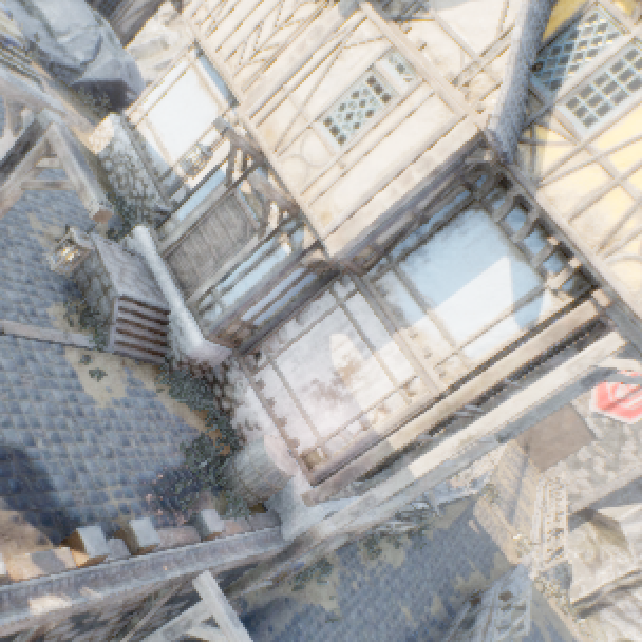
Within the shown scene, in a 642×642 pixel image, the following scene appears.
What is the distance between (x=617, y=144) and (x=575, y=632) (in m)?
21.1

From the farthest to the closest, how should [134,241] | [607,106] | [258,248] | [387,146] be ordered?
[134,241] → [258,248] → [387,146] → [607,106]

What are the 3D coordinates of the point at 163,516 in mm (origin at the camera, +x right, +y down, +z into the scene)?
(-2452, 3033, 9978)

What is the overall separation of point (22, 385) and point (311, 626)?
999 cm

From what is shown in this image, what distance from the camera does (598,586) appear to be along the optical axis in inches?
1604

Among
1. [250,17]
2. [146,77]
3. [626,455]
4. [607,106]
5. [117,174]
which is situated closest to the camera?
[607,106]

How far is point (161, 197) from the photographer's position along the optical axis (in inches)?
654

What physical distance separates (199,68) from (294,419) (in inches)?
368

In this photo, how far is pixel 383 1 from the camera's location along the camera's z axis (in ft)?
42.6

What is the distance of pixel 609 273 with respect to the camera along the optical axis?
1073 cm

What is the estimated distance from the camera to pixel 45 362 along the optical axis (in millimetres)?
10102

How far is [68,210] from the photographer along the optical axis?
14.3 metres

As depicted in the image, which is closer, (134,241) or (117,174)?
(134,241)

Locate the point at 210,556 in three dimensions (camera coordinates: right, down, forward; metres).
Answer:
(-1.77, 3.74, 10.25)

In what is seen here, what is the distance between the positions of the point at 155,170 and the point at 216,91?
7.76ft

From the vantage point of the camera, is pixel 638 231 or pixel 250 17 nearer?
pixel 638 231

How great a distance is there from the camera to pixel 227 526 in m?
10.9

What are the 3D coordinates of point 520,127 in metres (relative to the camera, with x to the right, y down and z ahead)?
(3.06, -2.99, 11.60)

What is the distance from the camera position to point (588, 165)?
11.2 m

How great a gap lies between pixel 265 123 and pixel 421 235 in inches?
147

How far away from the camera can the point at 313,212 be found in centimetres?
1242

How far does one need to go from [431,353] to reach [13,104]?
25.3 ft

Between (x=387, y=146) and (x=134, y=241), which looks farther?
(x=134, y=241)
